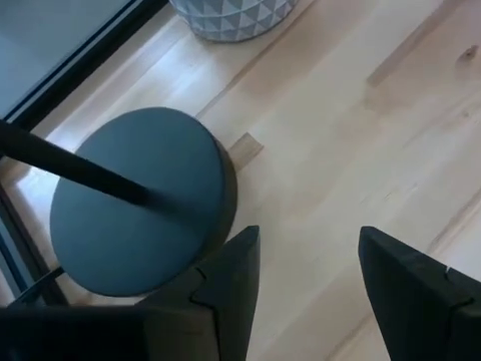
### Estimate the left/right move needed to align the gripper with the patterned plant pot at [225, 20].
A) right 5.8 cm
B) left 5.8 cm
B) left 5.8 cm

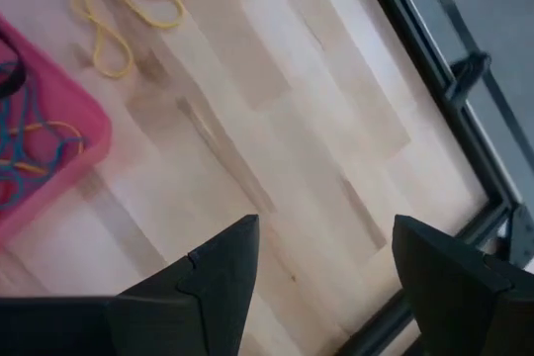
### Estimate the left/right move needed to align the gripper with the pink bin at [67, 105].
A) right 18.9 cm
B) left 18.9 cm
B) left 18.9 cm

